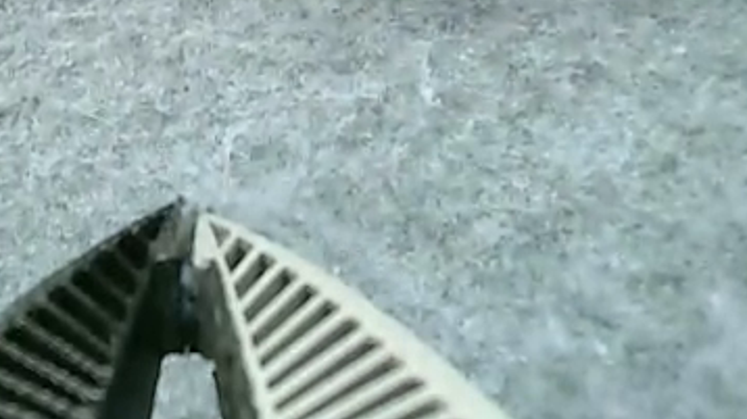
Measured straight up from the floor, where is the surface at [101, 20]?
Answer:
0.0 centimeters
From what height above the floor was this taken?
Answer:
15.9 centimeters
